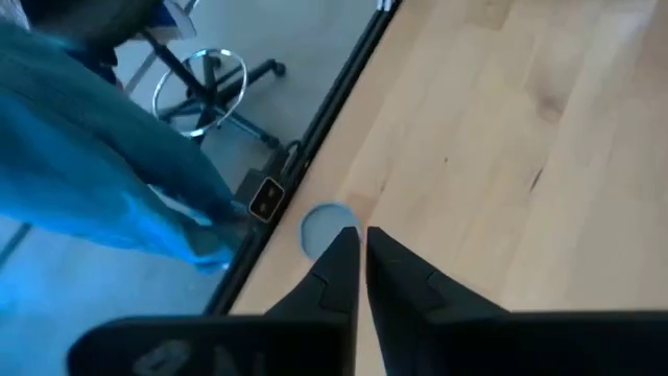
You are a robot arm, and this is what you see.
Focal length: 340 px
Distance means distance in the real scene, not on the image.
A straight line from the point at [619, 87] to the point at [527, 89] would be eight centimetres long.
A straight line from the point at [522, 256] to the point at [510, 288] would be three centimetres long.
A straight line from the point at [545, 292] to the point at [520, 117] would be eighteen centimetres long.
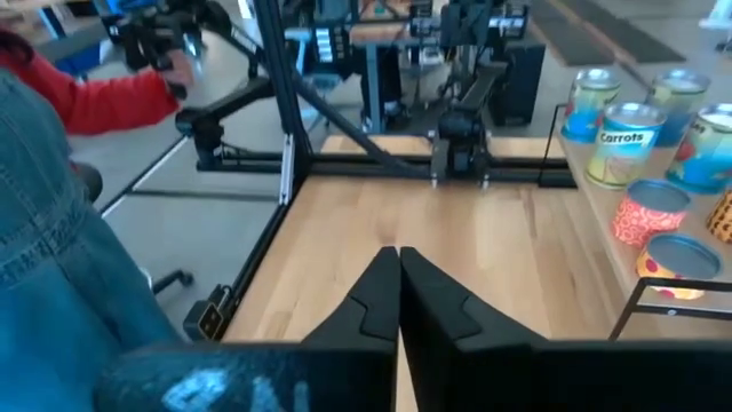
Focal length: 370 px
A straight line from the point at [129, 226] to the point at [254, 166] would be one hundred sixty-eight centimetres long.
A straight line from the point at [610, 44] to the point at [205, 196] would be four hundred twenty-two centimetres long.
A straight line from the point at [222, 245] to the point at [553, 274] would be one hundred seventy-one centimetres long.
